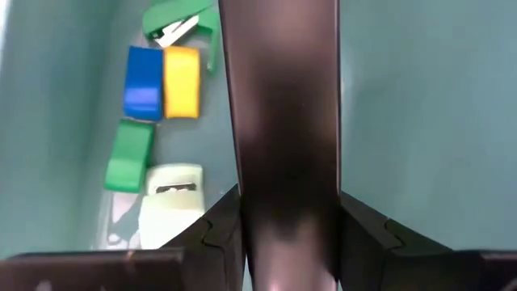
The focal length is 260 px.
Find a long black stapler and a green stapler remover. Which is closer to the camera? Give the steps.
Long black stapler: at (283, 121), depth ≈ 7.0 cm
Green stapler remover: at (182, 23), depth ≈ 15.6 cm
Depths: 7.0 < 15.6
Answer: long black stapler
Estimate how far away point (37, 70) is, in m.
0.139
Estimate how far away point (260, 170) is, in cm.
7.4
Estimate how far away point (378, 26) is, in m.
0.198
